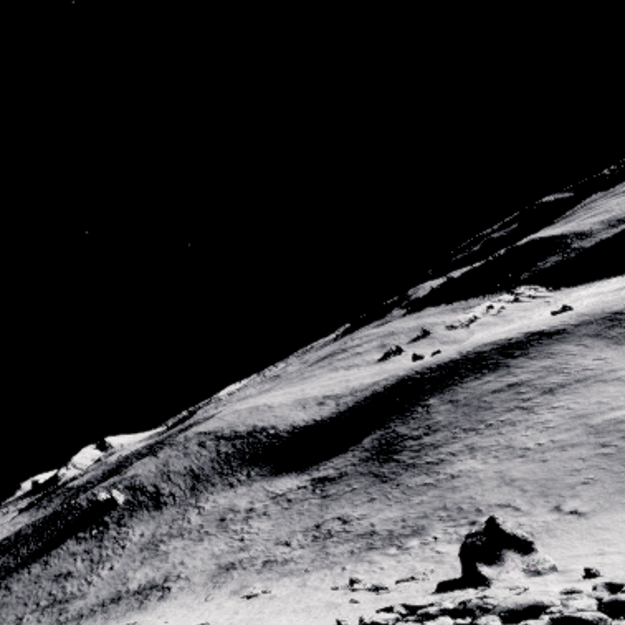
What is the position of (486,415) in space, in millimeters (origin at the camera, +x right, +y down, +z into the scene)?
(16454, 10473, 53409)

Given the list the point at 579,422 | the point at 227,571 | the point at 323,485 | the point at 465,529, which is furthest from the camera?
the point at 323,485

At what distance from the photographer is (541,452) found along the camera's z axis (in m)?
37.2

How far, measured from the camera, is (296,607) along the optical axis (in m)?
25.2

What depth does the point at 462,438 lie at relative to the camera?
5022cm

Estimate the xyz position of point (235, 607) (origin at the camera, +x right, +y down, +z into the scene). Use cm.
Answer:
(-480, 1820, 3090)

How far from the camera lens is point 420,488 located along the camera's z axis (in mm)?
42731

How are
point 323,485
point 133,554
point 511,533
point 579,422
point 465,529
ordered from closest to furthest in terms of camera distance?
point 511,533, point 465,529, point 579,422, point 323,485, point 133,554

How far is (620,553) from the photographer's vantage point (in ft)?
69.1

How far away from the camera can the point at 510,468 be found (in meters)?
36.9

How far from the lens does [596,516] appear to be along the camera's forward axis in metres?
25.8

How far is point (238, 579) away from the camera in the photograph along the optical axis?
42383 mm

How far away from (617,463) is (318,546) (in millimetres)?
22524

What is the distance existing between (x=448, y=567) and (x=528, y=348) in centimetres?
5013

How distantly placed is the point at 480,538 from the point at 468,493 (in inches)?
539

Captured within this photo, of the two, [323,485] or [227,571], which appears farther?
[323,485]

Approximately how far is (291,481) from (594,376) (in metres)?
37.9

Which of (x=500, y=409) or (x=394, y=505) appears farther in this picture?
(x=500, y=409)

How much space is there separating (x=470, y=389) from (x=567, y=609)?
2124 inches

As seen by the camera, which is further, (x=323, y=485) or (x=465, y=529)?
(x=323, y=485)

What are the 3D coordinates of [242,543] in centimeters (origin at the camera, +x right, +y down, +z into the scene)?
(-759, 2452, 5356)

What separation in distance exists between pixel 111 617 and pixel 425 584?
38.3 metres

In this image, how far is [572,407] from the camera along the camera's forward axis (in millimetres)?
45011
